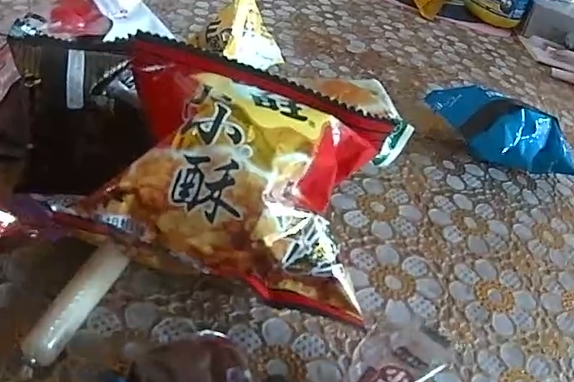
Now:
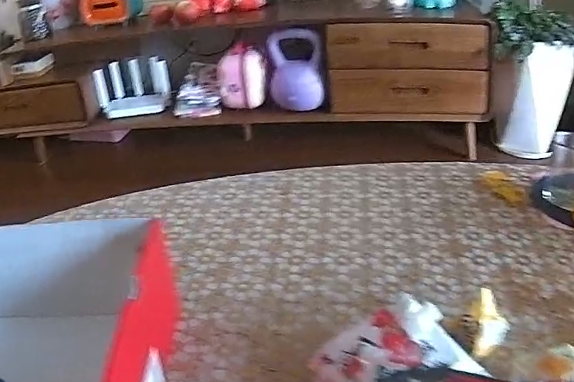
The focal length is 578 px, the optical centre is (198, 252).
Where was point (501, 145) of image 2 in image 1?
hidden
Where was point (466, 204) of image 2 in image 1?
out of view
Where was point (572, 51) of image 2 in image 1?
out of view
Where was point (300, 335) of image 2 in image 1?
out of view
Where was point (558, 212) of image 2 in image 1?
out of view
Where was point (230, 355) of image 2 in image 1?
out of view
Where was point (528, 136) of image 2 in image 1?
hidden
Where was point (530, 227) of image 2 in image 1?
out of view
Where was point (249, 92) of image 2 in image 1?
out of view
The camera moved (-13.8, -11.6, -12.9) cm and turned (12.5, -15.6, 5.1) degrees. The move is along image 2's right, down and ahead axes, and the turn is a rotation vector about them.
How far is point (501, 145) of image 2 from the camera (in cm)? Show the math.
Match in image 1: hidden, so can't triangulate
Estimated depth ≈ 170.8 cm
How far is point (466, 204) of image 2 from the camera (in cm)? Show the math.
Match in image 1: out of view, so can't triangulate
Estimated depth ≈ 63.9 cm
